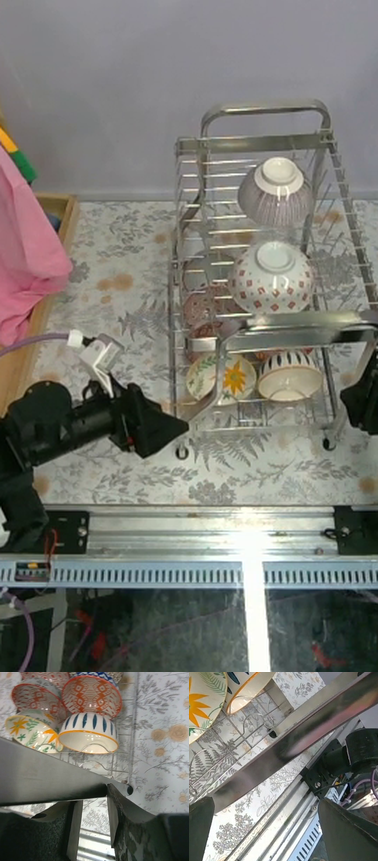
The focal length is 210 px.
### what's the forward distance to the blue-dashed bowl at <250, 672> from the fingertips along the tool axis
0.209 metres.

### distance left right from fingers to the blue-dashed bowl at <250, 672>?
Left 0.023 metres.

